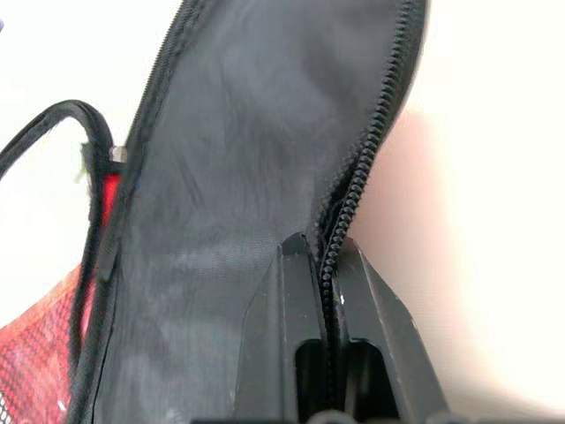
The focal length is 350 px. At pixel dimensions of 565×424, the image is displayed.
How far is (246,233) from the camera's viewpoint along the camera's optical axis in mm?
117

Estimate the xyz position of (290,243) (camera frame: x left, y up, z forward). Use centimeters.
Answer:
(-0.2, -0.7, 7.9)

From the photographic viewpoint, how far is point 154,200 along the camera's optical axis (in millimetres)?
155

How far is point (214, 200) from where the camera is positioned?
132 mm

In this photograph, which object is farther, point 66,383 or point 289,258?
point 66,383

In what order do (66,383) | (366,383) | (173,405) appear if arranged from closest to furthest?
(366,383) → (173,405) → (66,383)

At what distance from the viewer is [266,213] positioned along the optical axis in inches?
4.51

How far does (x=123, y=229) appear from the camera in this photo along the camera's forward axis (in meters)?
0.158

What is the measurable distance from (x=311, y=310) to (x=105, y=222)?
14.6cm

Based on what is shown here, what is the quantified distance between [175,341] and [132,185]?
8.2 centimetres

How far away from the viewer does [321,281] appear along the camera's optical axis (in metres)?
0.072

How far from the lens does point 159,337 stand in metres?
0.123

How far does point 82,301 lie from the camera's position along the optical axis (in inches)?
6.39

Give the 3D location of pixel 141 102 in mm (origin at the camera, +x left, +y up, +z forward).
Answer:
(76, 59, 188)

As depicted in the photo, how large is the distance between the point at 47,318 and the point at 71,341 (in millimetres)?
30

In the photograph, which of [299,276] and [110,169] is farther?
[110,169]

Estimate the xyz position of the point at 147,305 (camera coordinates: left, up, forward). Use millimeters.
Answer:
(51, -36, 133)

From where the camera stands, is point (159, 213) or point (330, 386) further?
point (159, 213)

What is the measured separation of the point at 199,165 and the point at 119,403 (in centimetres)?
9.5

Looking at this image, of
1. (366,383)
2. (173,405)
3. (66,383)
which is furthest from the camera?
(66,383)

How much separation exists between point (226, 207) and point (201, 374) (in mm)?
56

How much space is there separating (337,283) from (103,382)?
118mm

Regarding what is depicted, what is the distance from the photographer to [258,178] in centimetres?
12.2
